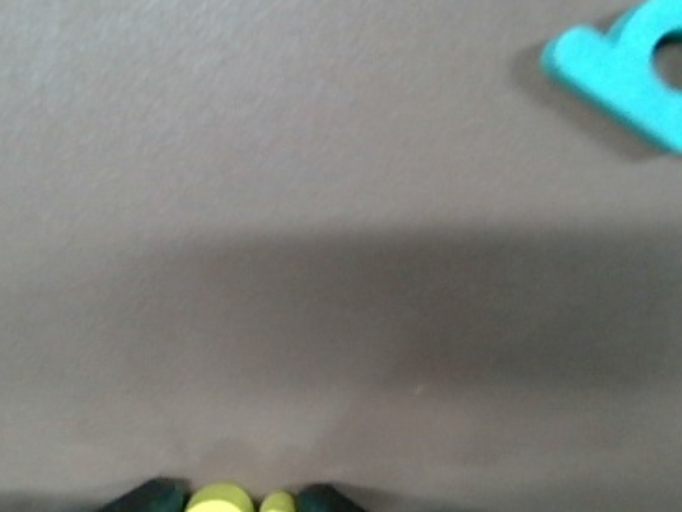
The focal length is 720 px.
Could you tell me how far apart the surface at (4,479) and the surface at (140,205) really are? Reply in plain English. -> distance from the surface at (4,479) to the surface at (140,205) is roughly 63 mm
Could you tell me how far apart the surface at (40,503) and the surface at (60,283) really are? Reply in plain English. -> distance from the surface at (40,503) to the surface at (60,283) is roughly 46 mm
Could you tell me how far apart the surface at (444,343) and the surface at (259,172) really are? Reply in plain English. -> distance from the surface at (444,343) to the surface at (259,172) is roughly 48 mm
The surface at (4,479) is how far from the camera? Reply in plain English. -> The surface at (4,479) has a depth from the camera of 143 mm.
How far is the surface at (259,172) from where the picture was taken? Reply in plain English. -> The distance between the camera and the surface at (259,172) comes out to 134 mm.
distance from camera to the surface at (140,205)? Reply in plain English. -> Measured from the camera, the surface at (140,205) is 135 mm away.
